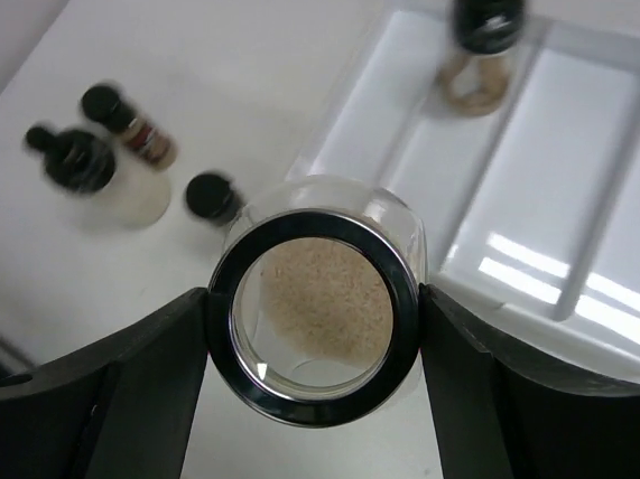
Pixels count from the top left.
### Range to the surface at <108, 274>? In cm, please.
46.0

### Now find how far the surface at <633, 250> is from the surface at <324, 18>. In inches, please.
15.2

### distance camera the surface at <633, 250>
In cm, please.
36.2

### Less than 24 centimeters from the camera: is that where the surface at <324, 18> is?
no

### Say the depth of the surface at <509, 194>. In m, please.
0.395

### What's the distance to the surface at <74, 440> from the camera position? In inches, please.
2.8

